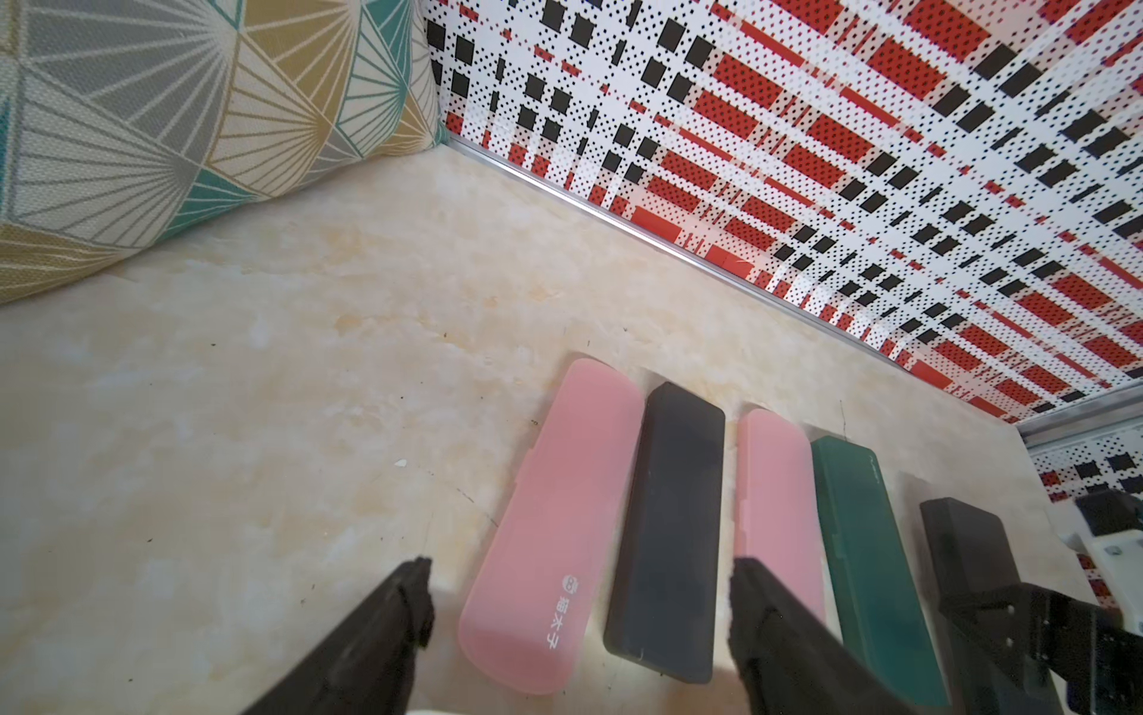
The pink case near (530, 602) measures three inches across.
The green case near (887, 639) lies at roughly twelve inches from the camera.
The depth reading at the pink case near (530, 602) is ten inches.
